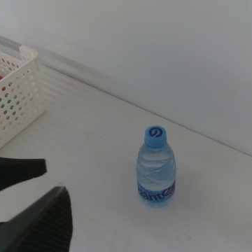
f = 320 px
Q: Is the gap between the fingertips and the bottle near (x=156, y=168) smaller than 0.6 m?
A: Yep
